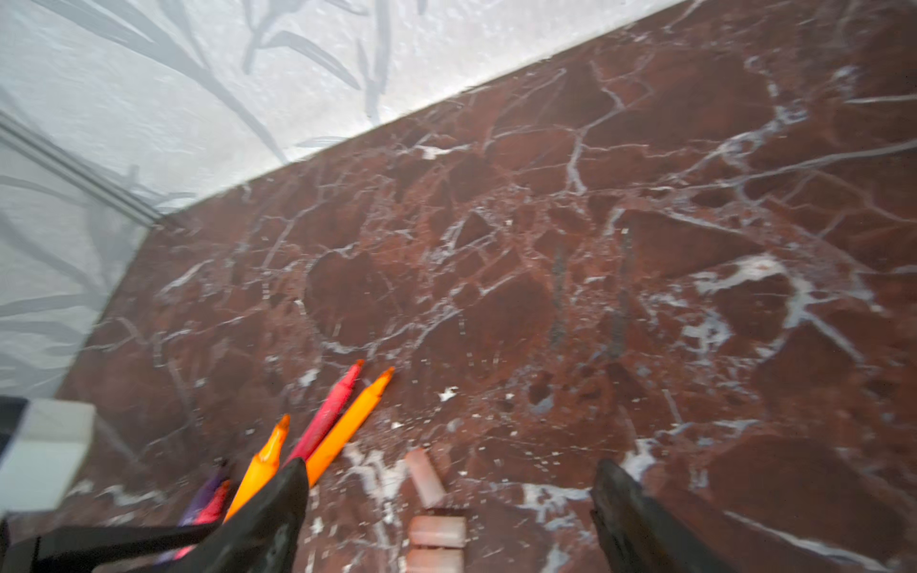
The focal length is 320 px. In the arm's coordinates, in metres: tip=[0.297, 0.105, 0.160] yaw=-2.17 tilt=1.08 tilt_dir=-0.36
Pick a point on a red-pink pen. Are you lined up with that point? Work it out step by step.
Red-pink pen: pixel (326, 414)
Where the gripper would land if it went straight down: (537, 491)
Offset right in the picture: about -0.175 m
Offset up in the picture: about 0.059 m
Picture right, in the arm's axes = (cos(yaw), sin(yaw)) = (cos(-2.17), sin(-2.17)) = (-0.564, -0.826)
Picture up, in the arm's axes = (-sin(yaw), cos(yaw)) = (0.826, -0.564)
Move = offset right * picture right + offset up * picture up = -0.175 * (-0.564, -0.826) + 0.059 * (0.826, -0.564) = (0.147, 0.111) m
Target = tip + move = (0.297, 0.105) + (0.147, 0.111) = (0.444, 0.216) m
Distance to move = sqrt(0.147^2 + 0.111^2) = 0.184 m
Lined up (within 0.02 m)? 0.184 >= 0.02, so no
